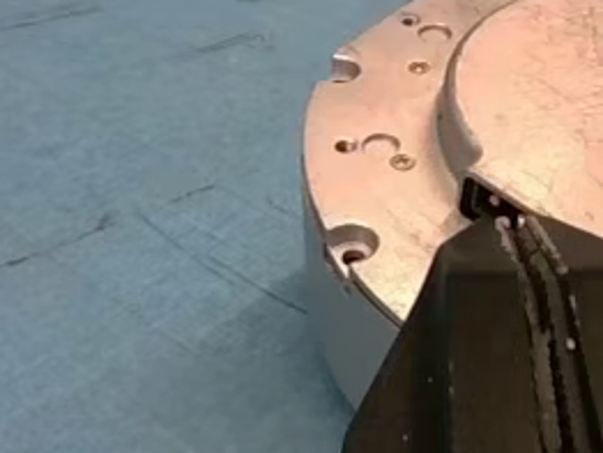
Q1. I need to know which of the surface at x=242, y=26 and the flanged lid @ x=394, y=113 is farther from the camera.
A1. the surface at x=242, y=26

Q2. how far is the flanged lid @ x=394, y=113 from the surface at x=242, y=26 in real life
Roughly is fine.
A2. 12 cm

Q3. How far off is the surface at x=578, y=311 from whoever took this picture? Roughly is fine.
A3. 8 cm

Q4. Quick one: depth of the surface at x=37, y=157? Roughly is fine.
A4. 19 cm

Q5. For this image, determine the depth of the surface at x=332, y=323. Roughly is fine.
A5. 12 cm

